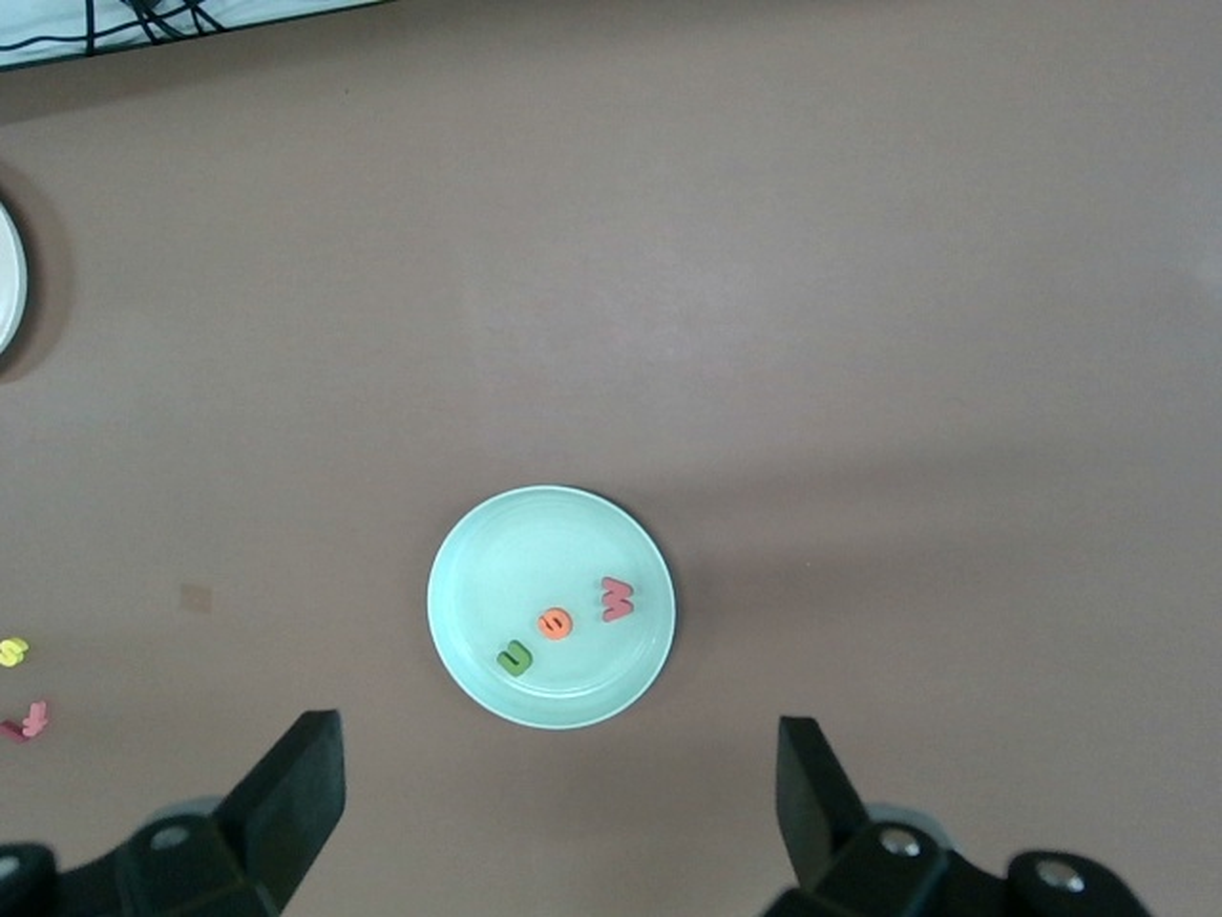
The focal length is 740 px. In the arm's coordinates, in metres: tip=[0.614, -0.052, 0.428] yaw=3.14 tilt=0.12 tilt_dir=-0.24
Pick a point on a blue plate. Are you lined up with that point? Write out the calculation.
Blue plate: at (548, 583)
Spot straight below the gripper: (662, 489)
Gap right in the image ≈ -0.093 m
Gap up in the image ≈ -0.077 m
Image right, in the arm's axes = (cos(yaw), sin(yaw)) = (cos(3.14), sin(3.14)) = (-1.000, 0.002)
Image up, in the arm's axes = (-sin(yaw), cos(yaw)) = (-0.002, -1.000)
Move = gap right × image right + gap up × image up = -0.093 × (-1.000, 0.002) + (-0.077) × (-0.002, -1.000) = (0.093, 0.077) m
New position = tip + move = (0.614, -0.052) + (0.093, 0.077) = (0.707, 0.025) m
Distance to move = √(0.093² + 0.077²) = 0.121 m
Lined up (within 0.02 m)? 0.121 ≥ 0.02, so no
